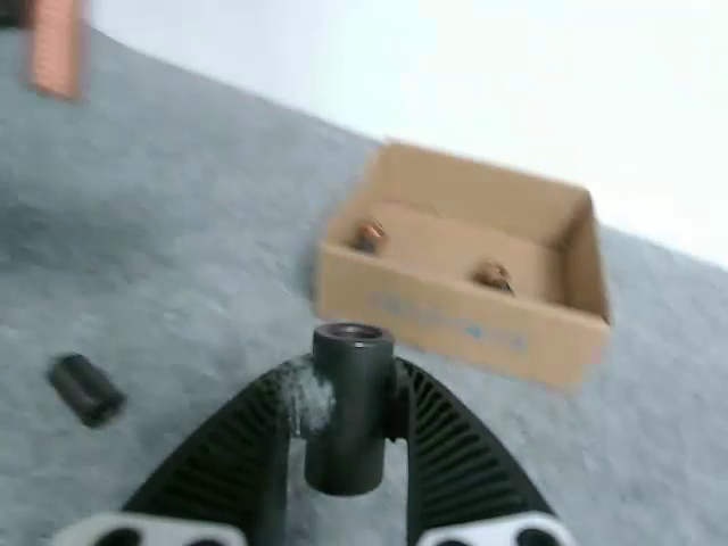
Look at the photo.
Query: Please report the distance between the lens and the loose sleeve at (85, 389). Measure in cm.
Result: ~21.7 cm.
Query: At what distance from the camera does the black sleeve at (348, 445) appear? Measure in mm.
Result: ~117 mm.
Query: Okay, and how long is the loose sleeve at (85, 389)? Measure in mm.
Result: ~37 mm.
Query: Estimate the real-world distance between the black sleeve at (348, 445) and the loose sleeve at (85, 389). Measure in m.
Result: ~0.154 m.
